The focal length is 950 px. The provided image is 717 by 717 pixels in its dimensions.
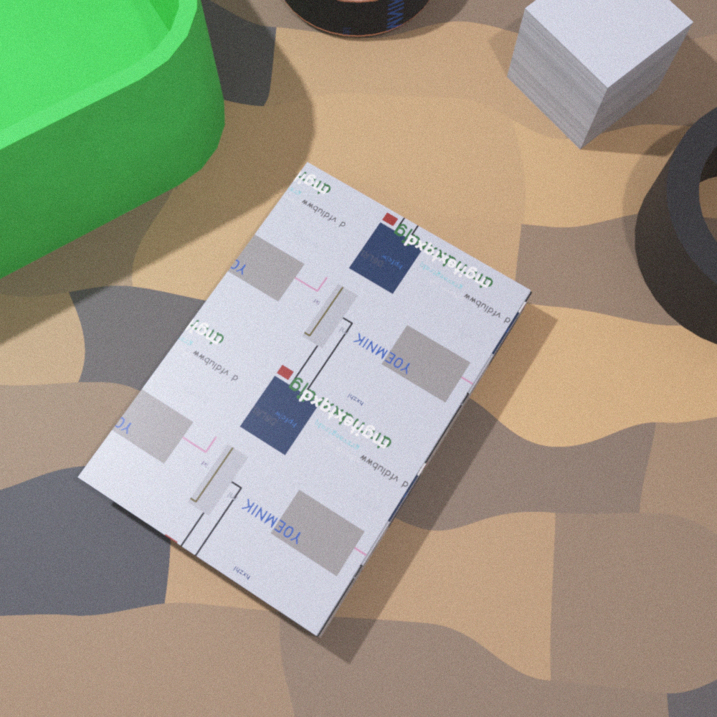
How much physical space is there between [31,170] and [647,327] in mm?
276

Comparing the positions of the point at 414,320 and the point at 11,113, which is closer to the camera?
the point at 414,320

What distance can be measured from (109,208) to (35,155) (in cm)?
6.5

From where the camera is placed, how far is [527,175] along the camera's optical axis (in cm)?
45.8

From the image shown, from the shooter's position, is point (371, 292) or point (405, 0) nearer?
point (371, 292)

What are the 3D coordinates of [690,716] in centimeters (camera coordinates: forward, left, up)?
(38.6, -13.4, -14.5)

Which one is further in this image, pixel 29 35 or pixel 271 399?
pixel 29 35

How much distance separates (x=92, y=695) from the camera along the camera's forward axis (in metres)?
0.39

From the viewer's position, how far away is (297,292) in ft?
1.36

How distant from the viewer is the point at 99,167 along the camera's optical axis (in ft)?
1.34

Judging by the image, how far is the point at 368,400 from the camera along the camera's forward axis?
0.40 m

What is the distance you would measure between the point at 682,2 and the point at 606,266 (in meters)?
0.15

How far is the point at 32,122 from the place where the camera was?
0.37 meters

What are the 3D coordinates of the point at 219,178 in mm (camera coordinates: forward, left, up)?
(457, 66, 86)

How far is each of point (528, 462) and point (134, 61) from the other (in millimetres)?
273

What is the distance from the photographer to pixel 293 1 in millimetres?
471

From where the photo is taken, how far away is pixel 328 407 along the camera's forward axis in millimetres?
399
